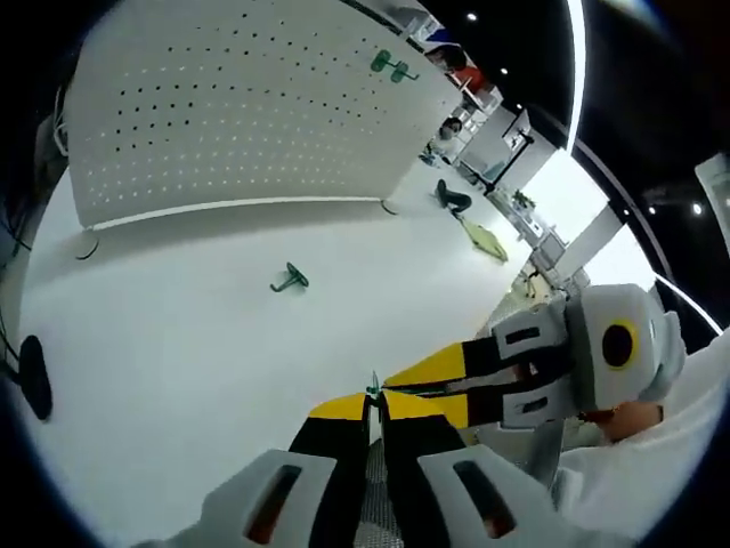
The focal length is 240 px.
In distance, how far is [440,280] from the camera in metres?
0.541

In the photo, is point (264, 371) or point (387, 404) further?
point (264, 371)

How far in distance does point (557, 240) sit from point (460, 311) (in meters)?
3.771

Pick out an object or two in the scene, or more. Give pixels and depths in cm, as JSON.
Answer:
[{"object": "white pegboard mounting plate", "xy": [228, 103], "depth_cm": 21.2}, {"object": "white table", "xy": [172, 344], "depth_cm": 19.1}]

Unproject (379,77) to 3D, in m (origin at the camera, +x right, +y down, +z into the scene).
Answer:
(0.014, -0.343, 0.302)

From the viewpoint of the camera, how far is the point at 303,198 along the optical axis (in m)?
0.467

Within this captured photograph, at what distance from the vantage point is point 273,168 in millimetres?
358

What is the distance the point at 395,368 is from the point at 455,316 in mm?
215

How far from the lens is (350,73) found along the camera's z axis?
27.3cm

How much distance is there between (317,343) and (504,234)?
135.7 centimetres

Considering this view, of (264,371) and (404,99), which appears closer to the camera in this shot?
(264,371)

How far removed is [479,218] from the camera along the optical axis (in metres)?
1.134

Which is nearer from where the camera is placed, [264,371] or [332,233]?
[264,371]

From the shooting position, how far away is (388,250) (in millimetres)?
507

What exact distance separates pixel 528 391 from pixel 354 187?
525 mm

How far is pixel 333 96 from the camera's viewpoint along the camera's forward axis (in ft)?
0.979

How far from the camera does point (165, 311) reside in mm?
206

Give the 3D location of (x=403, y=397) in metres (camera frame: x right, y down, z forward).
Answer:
(0.015, 0.053, 0.099)
